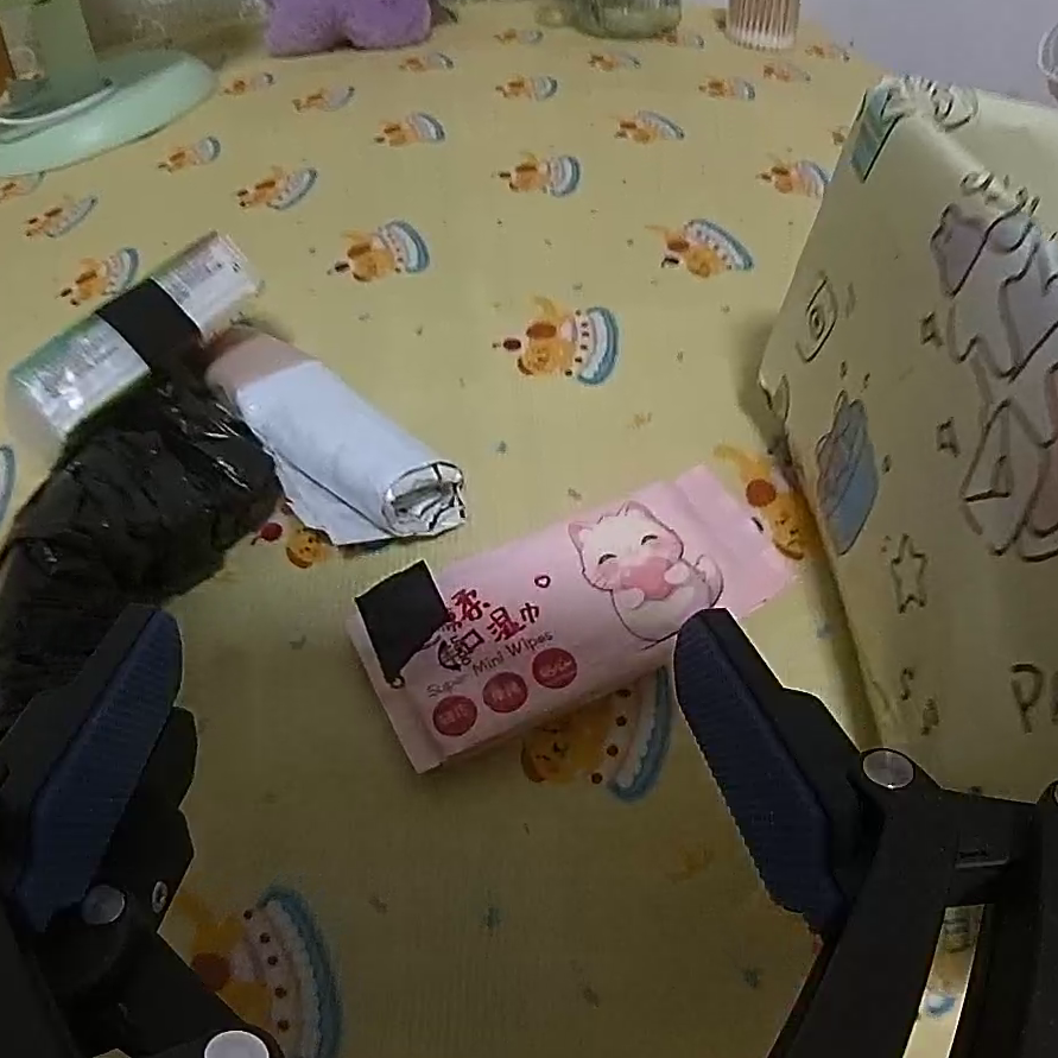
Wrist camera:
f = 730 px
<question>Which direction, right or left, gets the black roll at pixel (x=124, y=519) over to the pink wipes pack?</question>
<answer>right</answer>
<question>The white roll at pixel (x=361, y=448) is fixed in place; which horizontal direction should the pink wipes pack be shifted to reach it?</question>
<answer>left</answer>
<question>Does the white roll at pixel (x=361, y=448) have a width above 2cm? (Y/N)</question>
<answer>Y</answer>
